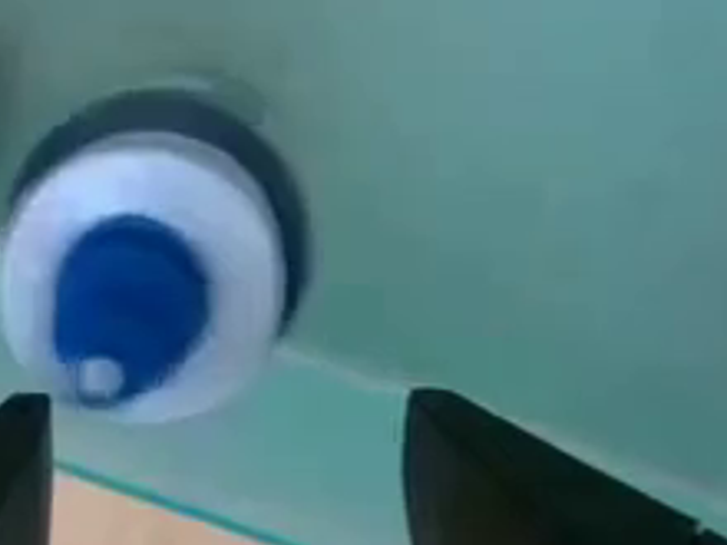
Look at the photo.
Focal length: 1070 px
Seen from the camera, the spot at pixel (x=305, y=176) lies further off than the spot at pixel (x=18, y=431) by about 10.5 cm.
The spot at pixel (x=642, y=77) lies at roughly 19.6 cm from the camera.
Depth-wise, of the spot at pixel (x=279, y=401) and the spot at pixel (x=441, y=490), the nearer is the spot at pixel (x=441, y=490).
